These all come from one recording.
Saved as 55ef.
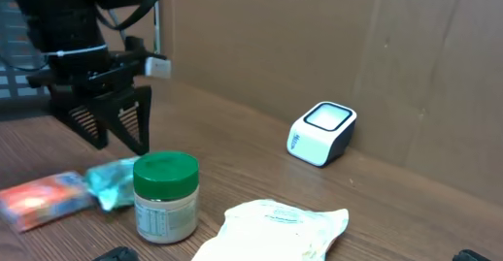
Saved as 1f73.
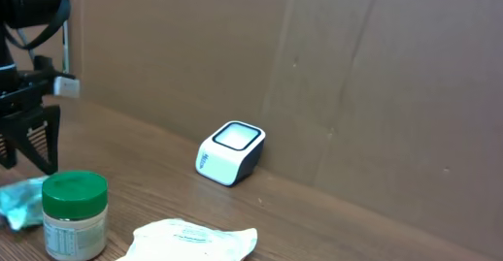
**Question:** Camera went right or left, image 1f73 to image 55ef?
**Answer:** Left.

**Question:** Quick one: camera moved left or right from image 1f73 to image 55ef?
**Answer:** Left.

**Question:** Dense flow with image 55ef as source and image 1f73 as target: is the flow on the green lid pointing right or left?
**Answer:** Left.

